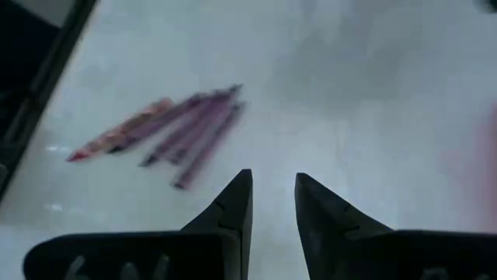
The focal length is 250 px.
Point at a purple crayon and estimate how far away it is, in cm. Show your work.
Location: (187, 176)
Edge pixels: (178, 188), (241, 102)
Size in the image = √((241 - 178)² + (188 - 102)²) = 107 px
Real size ≈ 11.2 cm
Distance = focal length · real size / size in the image = 250 · 11.2 / 107 = 26.2 cm
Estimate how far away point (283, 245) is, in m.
0.228
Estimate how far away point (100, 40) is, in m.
0.294
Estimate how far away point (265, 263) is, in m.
0.220
